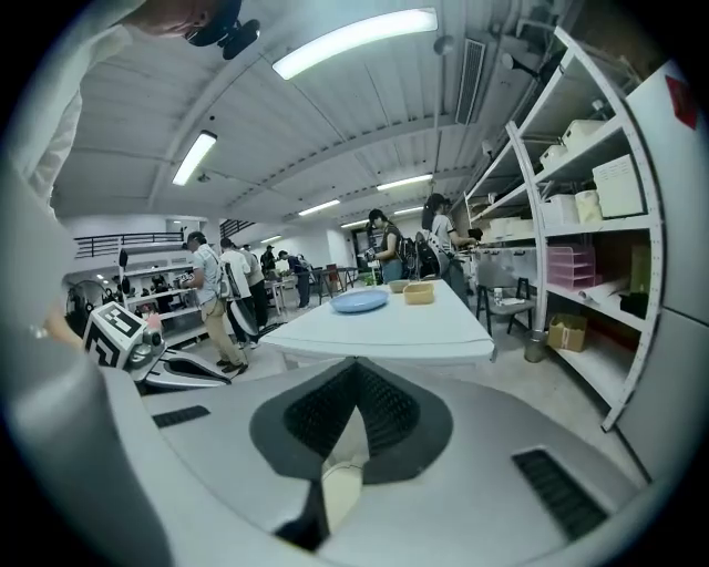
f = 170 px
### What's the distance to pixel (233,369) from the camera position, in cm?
I'd say 155.0 centimeters.

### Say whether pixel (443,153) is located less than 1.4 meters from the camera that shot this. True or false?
False

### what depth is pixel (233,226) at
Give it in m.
About 4.885 meters from the camera.

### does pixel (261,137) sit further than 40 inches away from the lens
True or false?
True

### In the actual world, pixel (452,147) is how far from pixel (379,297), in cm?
Around 371.0 centimeters.

